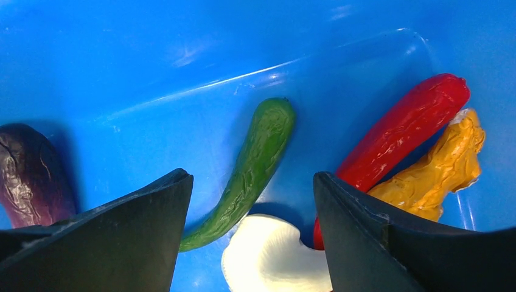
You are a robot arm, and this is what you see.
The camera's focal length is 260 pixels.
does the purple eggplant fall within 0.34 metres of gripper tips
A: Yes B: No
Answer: A
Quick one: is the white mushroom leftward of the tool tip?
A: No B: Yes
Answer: A
